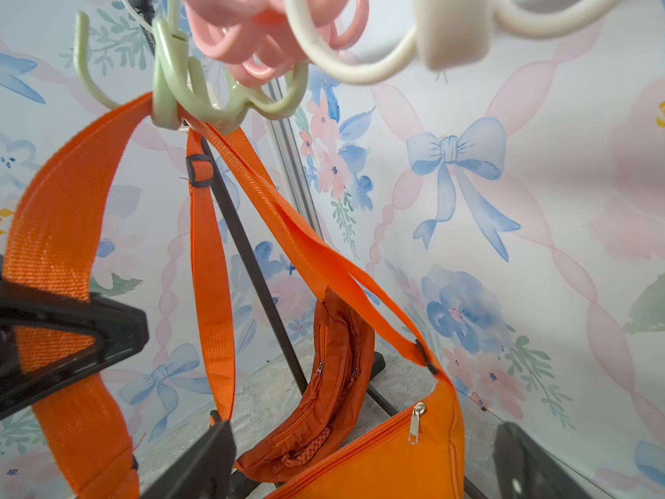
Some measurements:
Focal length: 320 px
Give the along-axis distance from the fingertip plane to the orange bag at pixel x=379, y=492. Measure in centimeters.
Approximately 10.0 cm

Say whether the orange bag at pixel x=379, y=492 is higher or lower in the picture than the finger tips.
Lower

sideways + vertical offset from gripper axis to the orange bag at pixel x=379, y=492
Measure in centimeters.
Right: 0.7 cm and down: 20.4 cm

